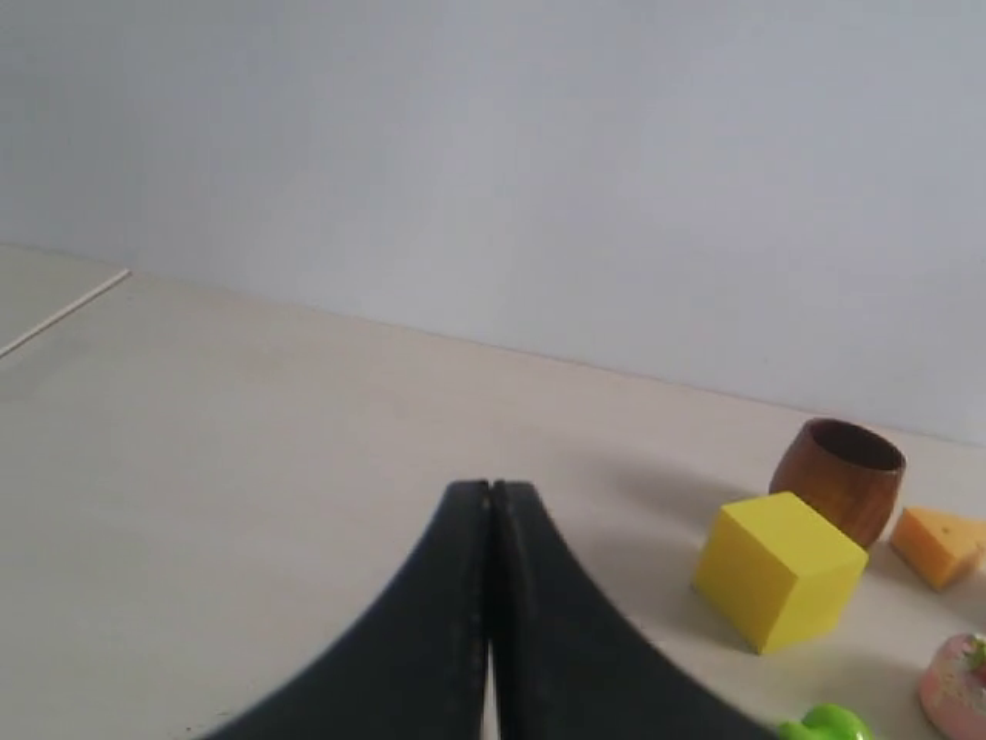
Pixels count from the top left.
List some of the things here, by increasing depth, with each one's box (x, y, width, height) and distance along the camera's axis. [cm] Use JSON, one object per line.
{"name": "yellow cube", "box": [693, 493, 174, 161], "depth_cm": 40.1}
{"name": "brown wooden cup", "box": [769, 418, 137, 131], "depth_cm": 47.9}
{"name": "orange wedge block", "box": [890, 507, 96, 83], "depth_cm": 49.7}

